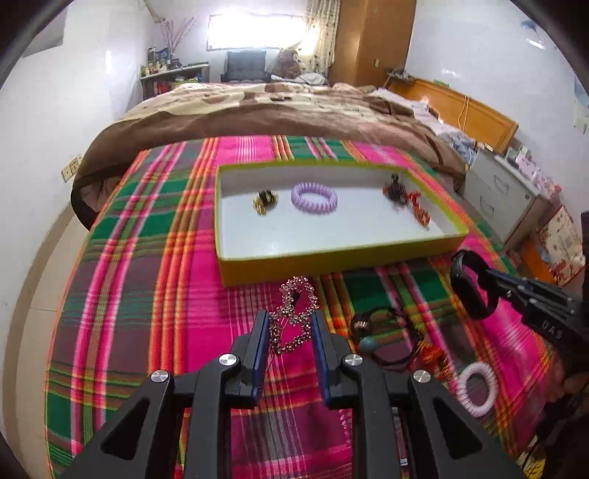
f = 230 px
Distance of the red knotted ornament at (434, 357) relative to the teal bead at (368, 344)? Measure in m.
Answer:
0.054
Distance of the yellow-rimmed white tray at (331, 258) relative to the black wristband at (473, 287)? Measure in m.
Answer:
0.121
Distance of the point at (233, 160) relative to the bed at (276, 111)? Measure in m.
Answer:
0.585
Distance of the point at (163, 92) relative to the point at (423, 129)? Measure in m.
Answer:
2.506
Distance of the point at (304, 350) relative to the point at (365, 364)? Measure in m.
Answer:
0.078
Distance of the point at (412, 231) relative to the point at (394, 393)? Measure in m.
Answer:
0.226
